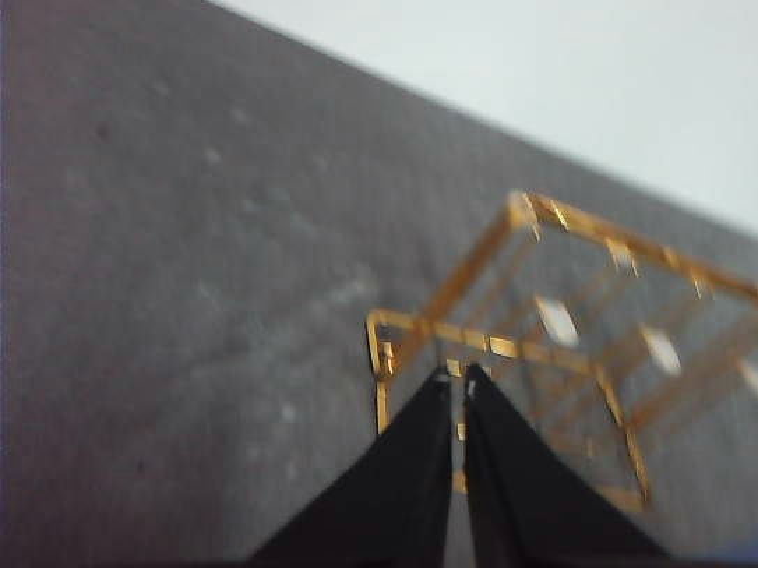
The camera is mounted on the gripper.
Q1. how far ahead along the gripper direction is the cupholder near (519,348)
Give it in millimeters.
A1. 369

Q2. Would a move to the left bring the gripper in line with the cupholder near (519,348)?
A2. no

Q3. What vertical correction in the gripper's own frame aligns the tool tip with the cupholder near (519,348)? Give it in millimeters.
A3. down by 211

